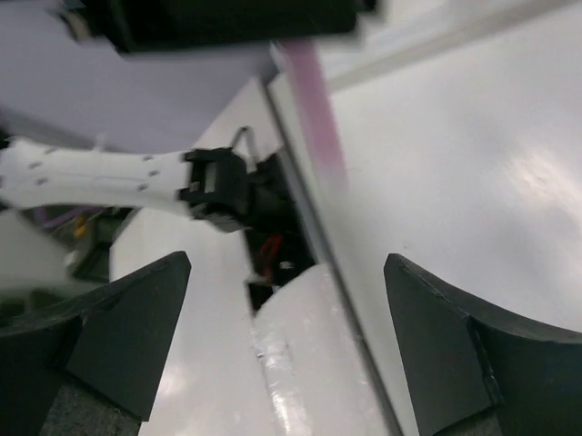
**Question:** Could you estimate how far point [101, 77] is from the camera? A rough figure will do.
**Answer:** 58 cm

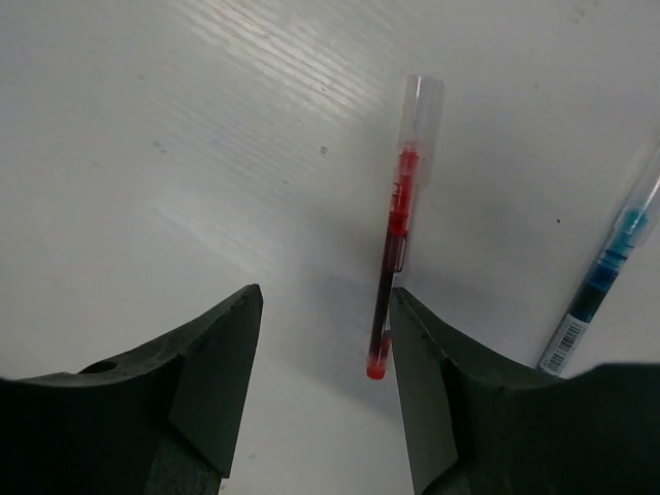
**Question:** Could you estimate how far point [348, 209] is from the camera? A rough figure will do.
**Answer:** 18 cm

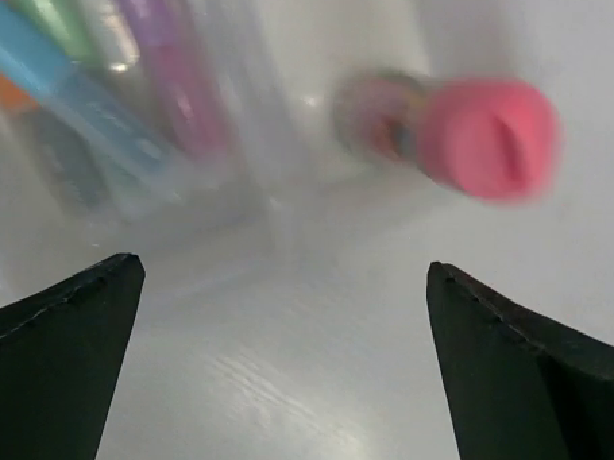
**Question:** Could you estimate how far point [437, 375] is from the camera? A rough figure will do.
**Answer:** 36 cm

